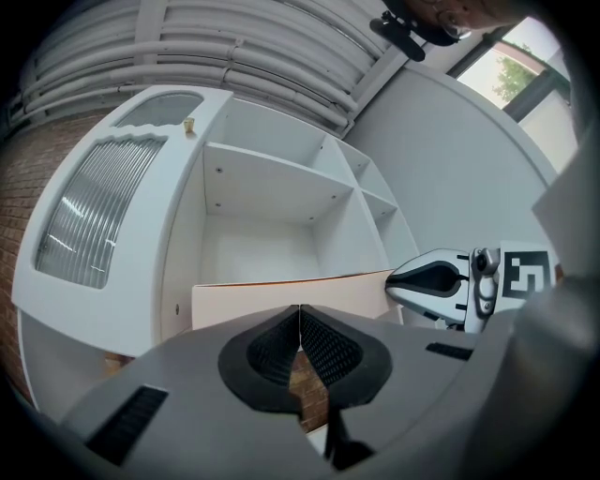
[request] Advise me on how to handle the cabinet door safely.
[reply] Open it gently by its small knob and avoid knocking the glass panel.
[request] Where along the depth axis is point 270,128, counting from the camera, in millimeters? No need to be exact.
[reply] 456 millimeters
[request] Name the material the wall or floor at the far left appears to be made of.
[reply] Reddish-brown brick
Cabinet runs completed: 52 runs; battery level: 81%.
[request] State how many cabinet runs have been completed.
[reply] 52 runs have been completed.
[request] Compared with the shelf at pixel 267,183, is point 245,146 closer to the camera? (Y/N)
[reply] N
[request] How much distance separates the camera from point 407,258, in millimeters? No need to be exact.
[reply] 474 millimeters
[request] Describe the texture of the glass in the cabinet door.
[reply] Ribbed, with vertical lines
